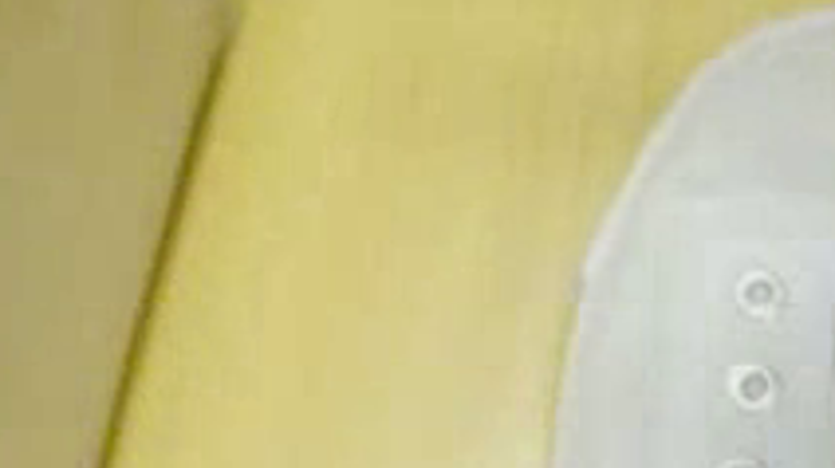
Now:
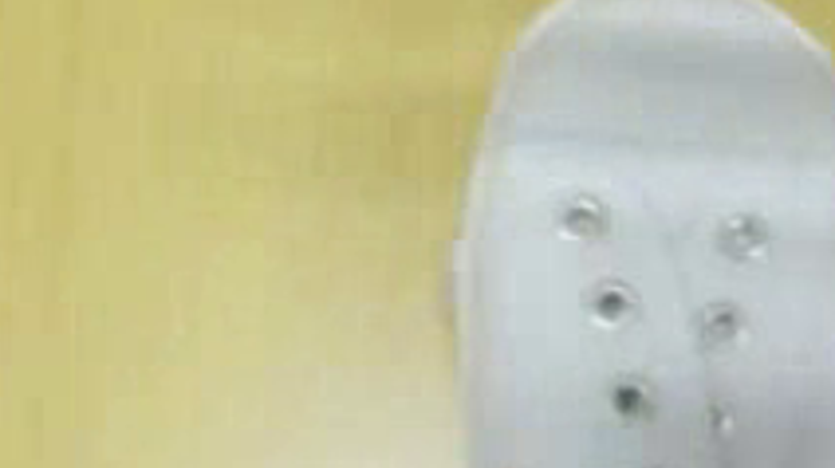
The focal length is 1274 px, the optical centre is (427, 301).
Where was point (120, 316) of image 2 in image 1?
hidden
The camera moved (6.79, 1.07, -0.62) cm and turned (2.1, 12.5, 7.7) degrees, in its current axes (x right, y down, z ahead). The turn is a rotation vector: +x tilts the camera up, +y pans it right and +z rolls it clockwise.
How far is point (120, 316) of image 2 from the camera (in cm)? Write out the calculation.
Same point in image 1: hidden, so can't triangulate
Estimated depth ≈ 27.1 cm
